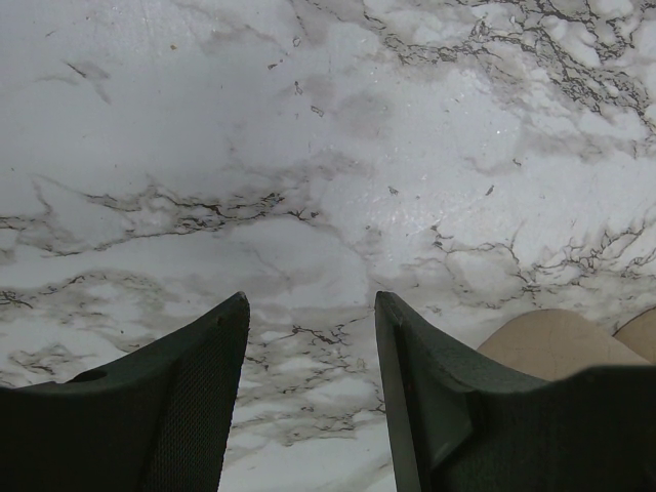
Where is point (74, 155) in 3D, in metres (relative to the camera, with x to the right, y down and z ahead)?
(-0.103, -0.039, 0.159)

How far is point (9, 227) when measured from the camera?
0.164 metres

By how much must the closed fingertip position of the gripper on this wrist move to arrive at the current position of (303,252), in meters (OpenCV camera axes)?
(-0.007, -0.018, 0.052)

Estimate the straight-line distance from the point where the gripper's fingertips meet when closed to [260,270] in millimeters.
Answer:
58

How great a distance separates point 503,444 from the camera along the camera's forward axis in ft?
0.167

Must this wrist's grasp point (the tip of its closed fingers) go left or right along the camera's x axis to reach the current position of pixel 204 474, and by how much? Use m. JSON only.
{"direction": "left", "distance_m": 0.023}

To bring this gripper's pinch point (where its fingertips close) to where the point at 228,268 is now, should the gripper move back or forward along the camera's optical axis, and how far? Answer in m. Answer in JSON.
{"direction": "forward", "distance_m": 0.046}

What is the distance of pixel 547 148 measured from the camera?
0.210 meters

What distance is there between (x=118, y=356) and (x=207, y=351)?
132 millimetres

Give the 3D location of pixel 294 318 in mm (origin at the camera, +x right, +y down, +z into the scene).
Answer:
(-20, 36, 215)

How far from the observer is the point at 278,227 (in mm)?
192

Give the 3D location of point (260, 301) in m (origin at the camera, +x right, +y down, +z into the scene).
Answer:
(-0.036, 0.026, 0.207)

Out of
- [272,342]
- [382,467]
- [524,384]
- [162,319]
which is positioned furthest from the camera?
[382,467]

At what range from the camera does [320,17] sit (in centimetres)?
16.1

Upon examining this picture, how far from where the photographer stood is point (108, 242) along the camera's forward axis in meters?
0.176

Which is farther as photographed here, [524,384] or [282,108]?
[282,108]

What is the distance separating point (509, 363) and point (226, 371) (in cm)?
18.6

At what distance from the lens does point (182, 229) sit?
182mm

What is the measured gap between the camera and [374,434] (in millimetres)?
267

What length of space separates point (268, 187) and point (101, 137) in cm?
6.9

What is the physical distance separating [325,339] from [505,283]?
0.114 metres

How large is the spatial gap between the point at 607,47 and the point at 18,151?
10.55 inches

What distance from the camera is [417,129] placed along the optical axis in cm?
19.0

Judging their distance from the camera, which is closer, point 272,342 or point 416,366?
point 416,366

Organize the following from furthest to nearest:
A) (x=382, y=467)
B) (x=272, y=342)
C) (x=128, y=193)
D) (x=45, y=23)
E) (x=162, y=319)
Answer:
(x=382, y=467), (x=272, y=342), (x=162, y=319), (x=128, y=193), (x=45, y=23)

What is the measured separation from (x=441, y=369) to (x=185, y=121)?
0.141m

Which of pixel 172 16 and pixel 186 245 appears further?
pixel 186 245
